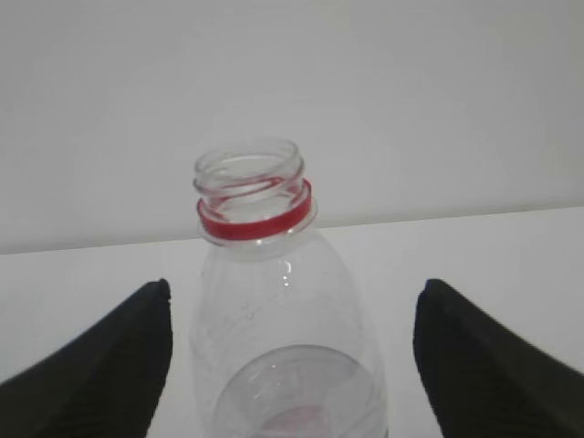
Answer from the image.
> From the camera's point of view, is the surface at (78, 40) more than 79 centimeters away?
no
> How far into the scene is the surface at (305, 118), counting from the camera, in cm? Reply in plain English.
The z-distance from the camera to the surface at (305, 118) is 45.4 centimeters.
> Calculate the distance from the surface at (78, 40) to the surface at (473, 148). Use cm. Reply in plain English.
The distance from the surface at (78, 40) to the surface at (473, 148) is 40.2 centimeters.
